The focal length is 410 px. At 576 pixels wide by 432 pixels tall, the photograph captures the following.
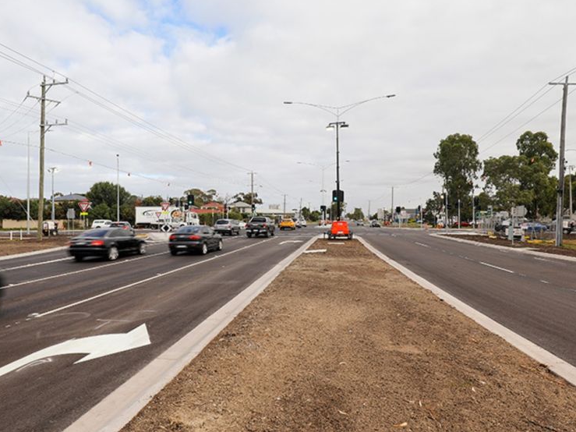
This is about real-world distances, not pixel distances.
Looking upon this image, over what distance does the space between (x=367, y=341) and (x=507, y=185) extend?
269ft

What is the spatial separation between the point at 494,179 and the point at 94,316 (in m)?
85.4

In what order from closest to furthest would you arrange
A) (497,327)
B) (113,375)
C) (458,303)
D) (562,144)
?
(113,375) < (497,327) < (458,303) < (562,144)

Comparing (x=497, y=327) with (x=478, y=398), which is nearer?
(x=478, y=398)

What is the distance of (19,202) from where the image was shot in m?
77.5

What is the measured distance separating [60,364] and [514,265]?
1786cm

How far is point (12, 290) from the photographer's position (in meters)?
10.5

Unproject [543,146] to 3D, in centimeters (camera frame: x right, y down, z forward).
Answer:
(4727, -1264, 7685)

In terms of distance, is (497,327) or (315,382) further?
(497,327)

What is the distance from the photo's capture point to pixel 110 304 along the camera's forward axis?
8779 mm

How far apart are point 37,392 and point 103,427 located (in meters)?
1.39

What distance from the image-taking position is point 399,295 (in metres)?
9.35

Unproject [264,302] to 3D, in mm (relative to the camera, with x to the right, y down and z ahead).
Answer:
(-485, 1800, 8377)

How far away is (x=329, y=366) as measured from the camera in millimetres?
4775

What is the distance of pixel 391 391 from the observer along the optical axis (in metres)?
4.08

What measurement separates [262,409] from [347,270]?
10.5 metres

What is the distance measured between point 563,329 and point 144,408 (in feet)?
22.8

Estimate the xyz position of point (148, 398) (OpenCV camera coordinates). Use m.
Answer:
(-1.34, 1.75, 3.86)

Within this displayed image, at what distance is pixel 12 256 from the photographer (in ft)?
68.3

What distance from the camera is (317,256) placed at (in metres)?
18.8

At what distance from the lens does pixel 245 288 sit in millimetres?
10552

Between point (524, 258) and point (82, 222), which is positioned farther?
point (82, 222)

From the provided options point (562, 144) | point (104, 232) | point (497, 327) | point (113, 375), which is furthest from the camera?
point (562, 144)
